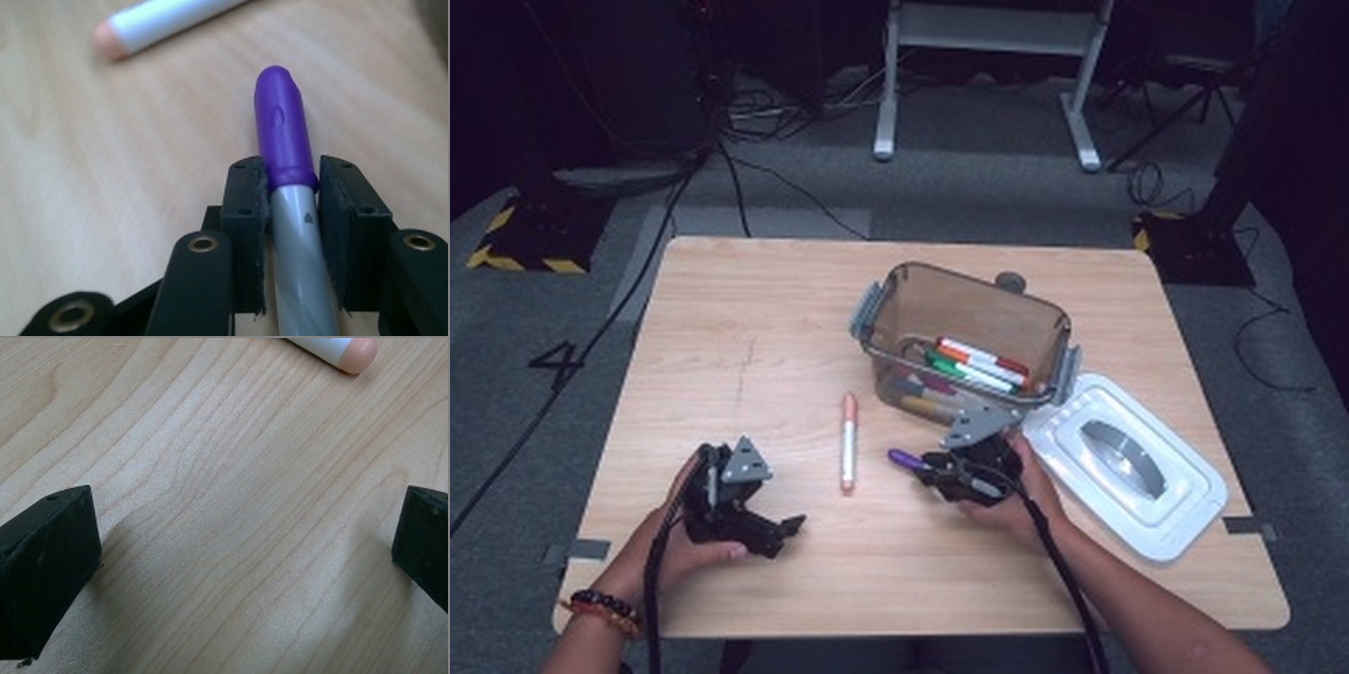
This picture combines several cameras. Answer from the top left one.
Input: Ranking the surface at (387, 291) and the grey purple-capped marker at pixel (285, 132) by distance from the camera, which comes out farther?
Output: the grey purple-capped marker at pixel (285, 132)
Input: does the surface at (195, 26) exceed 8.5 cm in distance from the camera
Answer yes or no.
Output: yes
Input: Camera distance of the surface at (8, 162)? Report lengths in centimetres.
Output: about 13.0 cm
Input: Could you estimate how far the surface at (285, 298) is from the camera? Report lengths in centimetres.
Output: about 7.7 cm
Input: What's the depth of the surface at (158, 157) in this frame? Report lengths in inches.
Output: about 4.9 in
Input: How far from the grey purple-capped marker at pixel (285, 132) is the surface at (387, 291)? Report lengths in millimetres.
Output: about 46 mm
